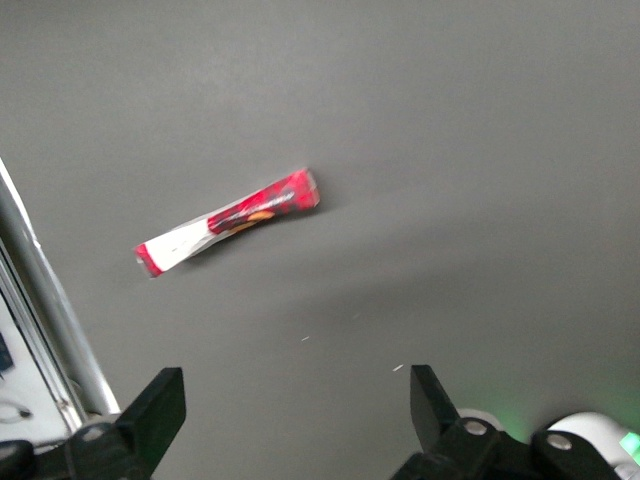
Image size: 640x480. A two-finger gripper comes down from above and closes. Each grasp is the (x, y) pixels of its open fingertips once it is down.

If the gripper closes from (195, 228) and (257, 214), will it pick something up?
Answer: No

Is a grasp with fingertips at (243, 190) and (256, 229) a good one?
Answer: Yes

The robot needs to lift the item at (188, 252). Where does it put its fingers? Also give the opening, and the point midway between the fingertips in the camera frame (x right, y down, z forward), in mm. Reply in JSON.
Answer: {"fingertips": [[221, 198], [241, 239]], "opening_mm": 52, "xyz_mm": [-106, -30, 451]}

